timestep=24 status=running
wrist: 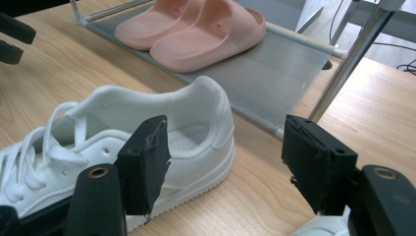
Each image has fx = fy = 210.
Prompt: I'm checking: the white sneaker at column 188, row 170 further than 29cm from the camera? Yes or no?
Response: no

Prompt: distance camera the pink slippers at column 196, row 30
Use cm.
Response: ~38.6cm

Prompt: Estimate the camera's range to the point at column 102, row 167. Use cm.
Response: ~6.7cm

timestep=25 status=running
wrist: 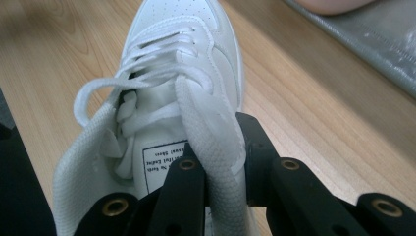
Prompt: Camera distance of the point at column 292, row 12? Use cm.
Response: ~21.9cm

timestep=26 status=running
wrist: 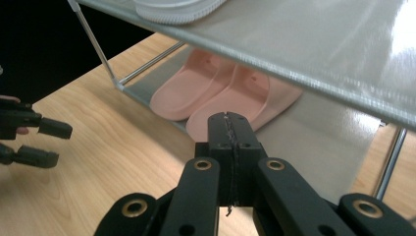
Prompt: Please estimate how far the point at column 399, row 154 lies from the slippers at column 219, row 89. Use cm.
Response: ~28.4cm

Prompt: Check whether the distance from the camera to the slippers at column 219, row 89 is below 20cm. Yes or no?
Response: no

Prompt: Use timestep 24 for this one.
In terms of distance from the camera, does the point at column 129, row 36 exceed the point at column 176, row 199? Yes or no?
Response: yes

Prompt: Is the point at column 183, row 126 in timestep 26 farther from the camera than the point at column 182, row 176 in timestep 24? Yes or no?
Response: yes

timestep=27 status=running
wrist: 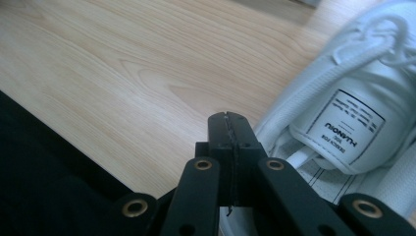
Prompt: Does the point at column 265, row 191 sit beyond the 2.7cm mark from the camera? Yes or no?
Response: yes

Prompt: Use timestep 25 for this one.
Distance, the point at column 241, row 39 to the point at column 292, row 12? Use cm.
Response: ~6.2cm

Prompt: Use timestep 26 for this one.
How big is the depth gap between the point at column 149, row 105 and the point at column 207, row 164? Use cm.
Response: ~33.1cm

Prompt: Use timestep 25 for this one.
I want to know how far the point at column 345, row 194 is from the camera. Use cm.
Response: ~16.1cm

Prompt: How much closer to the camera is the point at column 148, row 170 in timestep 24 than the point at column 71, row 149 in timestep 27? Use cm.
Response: 12.6cm

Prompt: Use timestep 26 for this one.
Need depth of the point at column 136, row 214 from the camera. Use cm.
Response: ~5.4cm

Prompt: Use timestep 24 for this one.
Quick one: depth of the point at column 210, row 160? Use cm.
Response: ~18.0cm

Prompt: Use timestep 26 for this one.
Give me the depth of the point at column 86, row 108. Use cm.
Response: ~43.3cm

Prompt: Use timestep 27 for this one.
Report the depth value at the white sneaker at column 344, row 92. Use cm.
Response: ~16.1cm

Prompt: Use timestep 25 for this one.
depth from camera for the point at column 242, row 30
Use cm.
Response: ~21.9cm

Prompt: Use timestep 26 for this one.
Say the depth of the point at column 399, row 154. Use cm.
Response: ~29.9cm

